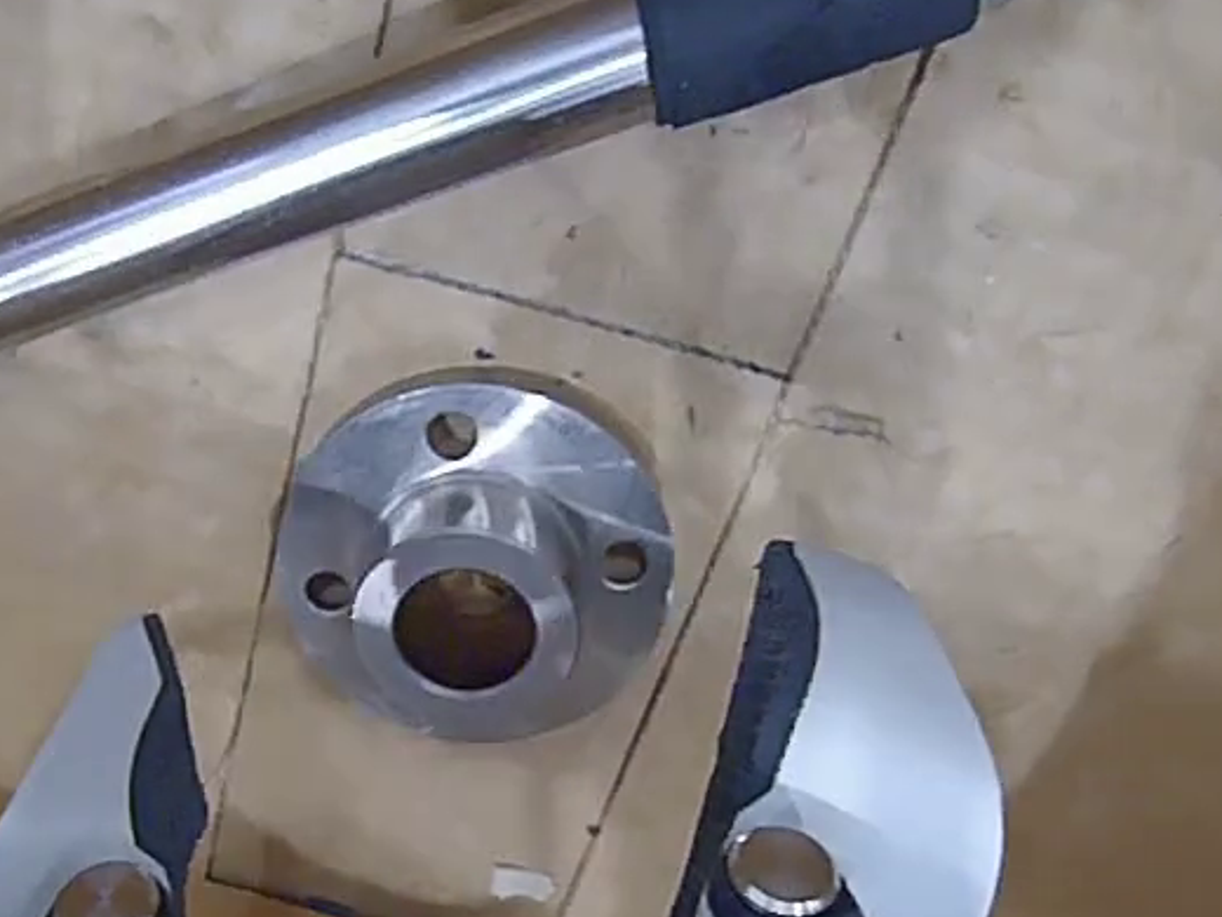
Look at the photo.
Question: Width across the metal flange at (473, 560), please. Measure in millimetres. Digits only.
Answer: 54

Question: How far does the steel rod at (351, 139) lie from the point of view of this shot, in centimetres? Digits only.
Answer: 12.1

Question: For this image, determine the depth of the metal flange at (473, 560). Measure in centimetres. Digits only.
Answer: 14.8

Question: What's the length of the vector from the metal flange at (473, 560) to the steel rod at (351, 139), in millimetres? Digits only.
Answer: 54

